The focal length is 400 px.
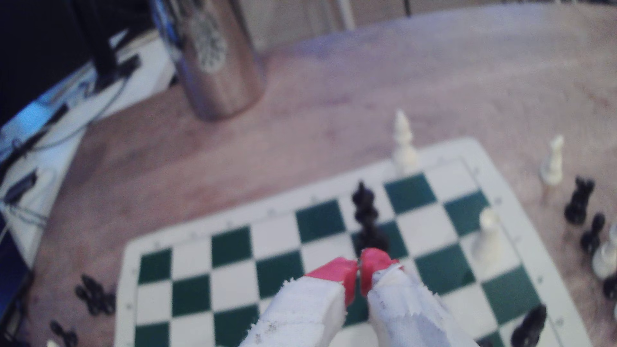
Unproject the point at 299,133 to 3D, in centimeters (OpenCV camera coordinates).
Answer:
(-2.4, -4.6, 38.2)

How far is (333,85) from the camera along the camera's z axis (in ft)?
1.432

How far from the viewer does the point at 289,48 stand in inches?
21.23

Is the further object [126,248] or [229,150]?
[229,150]

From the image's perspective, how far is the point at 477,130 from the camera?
0.336 meters

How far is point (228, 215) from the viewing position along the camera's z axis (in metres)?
0.323

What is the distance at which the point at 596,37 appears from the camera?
43.6cm

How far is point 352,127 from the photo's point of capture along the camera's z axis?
1.217 feet

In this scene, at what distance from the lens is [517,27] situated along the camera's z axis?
1.573ft

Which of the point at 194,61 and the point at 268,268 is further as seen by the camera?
the point at 194,61

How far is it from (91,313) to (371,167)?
277 mm

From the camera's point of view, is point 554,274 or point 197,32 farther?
point 197,32

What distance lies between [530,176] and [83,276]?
1.211 ft

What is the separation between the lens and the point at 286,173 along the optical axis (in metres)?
0.344

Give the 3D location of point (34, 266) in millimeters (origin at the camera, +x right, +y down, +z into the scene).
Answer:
(-336, 99, 322)

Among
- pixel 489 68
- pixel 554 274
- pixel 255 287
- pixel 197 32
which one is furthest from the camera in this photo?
pixel 489 68

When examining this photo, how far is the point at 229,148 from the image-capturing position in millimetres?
390

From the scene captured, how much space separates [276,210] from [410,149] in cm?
11.8

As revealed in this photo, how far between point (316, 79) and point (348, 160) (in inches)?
6.15

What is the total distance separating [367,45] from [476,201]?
0.983 feet

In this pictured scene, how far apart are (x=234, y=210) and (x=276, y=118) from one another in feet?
0.411

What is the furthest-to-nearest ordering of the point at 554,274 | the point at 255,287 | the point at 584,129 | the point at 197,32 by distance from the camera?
the point at 197,32, the point at 584,129, the point at 255,287, the point at 554,274

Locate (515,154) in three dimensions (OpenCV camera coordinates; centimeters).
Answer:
(16.5, -2.4, 30.6)
